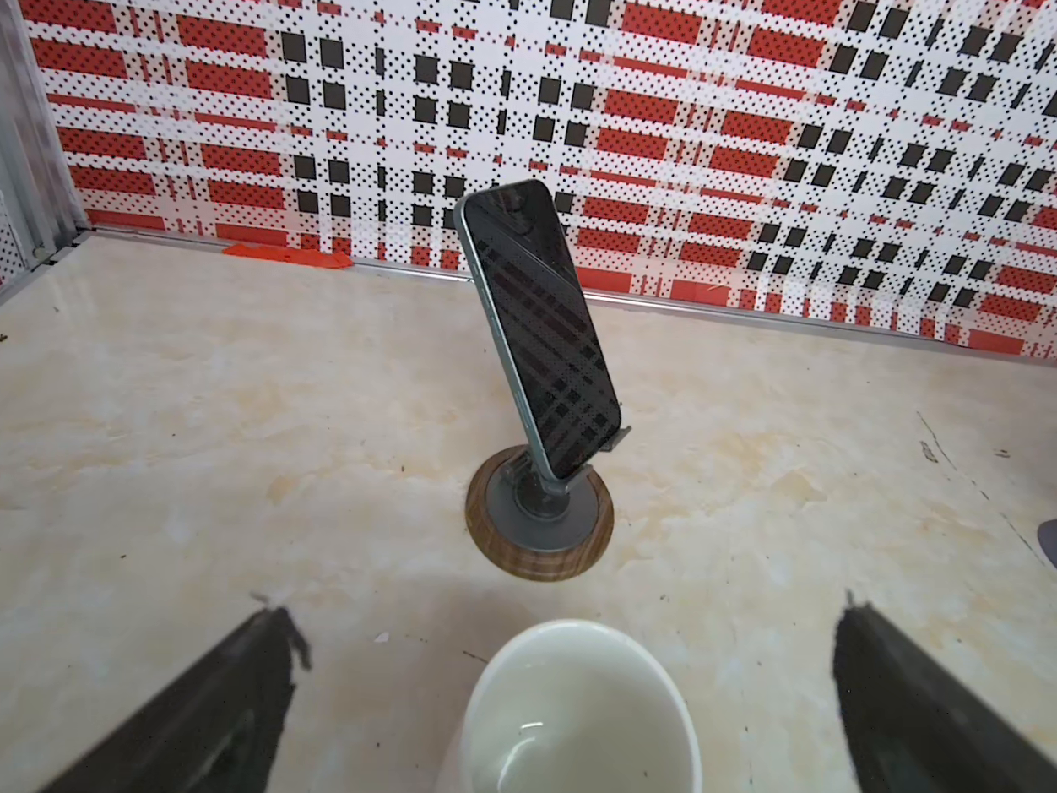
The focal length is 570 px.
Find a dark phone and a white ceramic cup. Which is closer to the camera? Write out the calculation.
Dark phone: pixel (526, 275), depth ≈ 30.0 cm
White ceramic cup: pixel (537, 747), depth ≈ 25.3 cm
Comparison: 25.3 < 30.0
Closer: white ceramic cup
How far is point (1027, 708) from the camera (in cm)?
31.6
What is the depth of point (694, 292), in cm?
65.2
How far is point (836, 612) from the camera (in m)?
0.343
